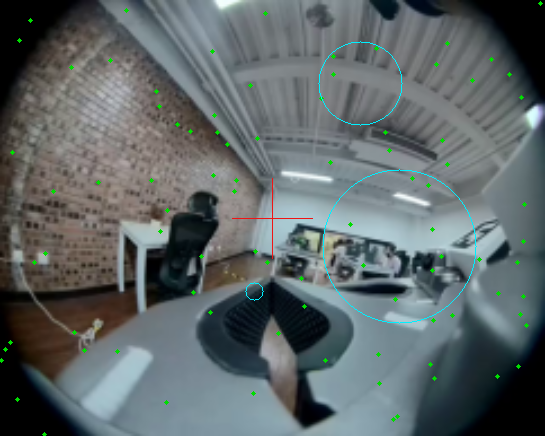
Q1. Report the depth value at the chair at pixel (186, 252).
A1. 0.94 metres.

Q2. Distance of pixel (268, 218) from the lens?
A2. 4.11 metres.

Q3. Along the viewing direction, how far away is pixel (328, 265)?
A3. 3.71 metres.

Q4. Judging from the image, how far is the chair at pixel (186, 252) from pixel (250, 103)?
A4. 2.36 metres.

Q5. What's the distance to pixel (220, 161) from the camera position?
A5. 2.06 metres.

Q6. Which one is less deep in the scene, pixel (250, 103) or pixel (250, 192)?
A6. Pixel (250, 103).

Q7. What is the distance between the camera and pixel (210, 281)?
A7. 1.75 metres.

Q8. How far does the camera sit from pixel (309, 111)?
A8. 1.71 metres.

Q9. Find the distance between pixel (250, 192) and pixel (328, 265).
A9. 3.22 metres.

